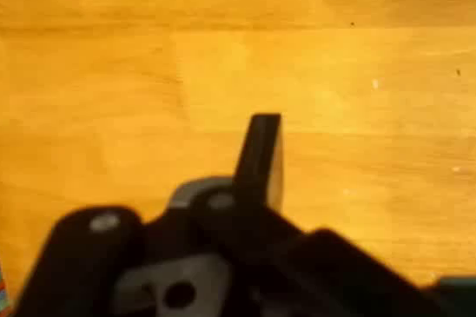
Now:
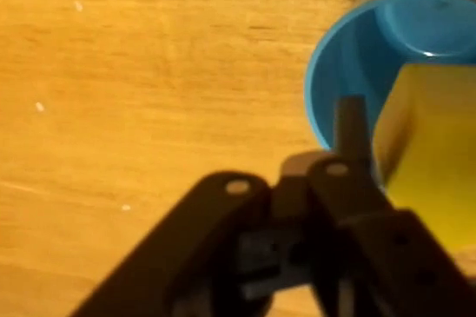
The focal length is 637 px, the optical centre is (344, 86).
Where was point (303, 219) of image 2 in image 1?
on the gripper
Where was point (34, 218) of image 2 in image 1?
out of view
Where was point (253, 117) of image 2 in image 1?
out of view
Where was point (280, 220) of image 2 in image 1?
on the gripper
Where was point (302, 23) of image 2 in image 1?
out of view
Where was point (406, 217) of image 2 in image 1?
on the gripper
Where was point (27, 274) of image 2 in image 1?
out of view
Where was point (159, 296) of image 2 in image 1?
on the gripper
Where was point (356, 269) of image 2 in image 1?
on the gripper
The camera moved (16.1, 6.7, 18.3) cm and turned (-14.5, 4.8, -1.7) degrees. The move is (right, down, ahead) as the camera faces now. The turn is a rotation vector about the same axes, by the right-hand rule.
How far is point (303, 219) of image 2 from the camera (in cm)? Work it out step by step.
Same point in image 1: it moves with the camera, so can't triangulate
Depth ≈ 11.8 cm
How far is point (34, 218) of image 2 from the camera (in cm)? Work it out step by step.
Same point in image 1: out of view, so can't triangulate
Depth ≈ 40.2 cm
